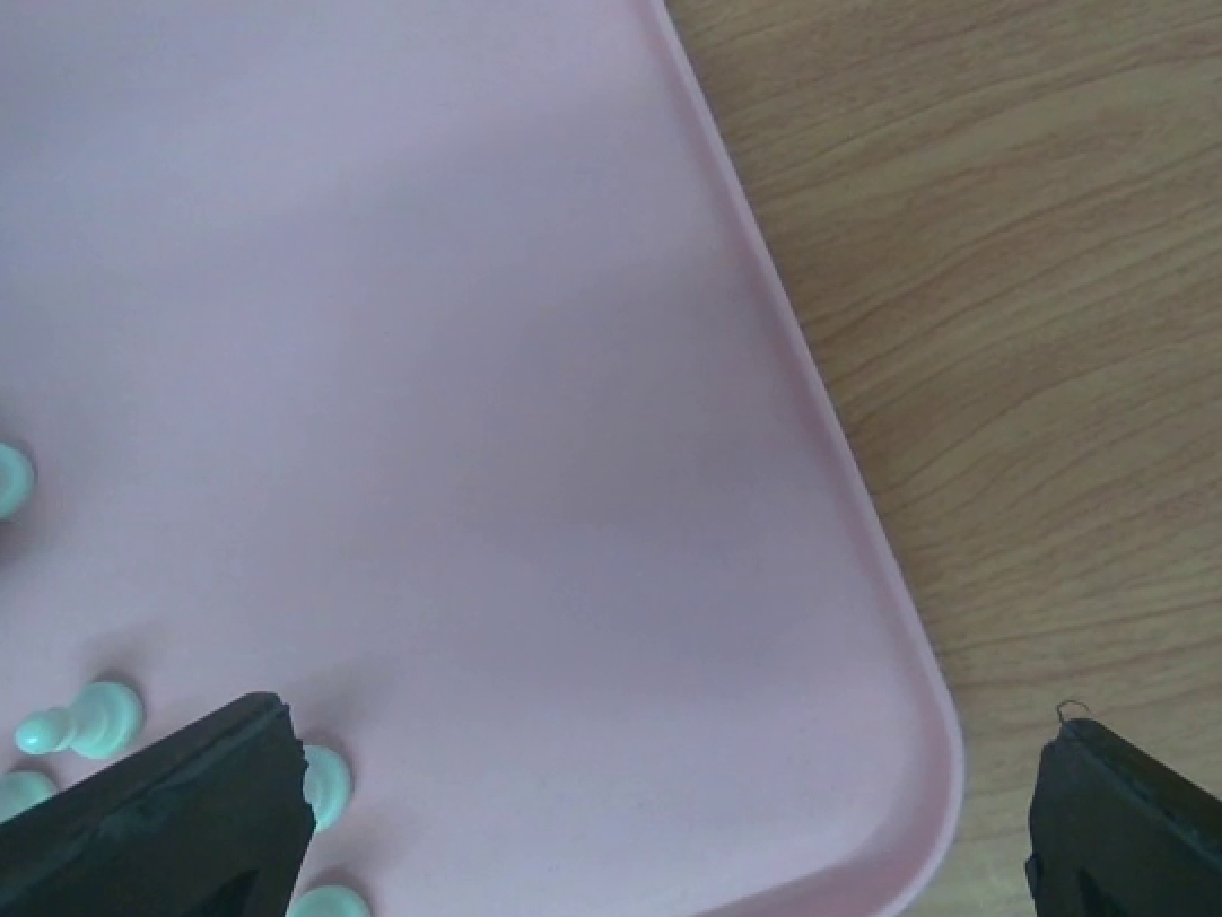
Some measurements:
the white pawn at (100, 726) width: 0.013 m
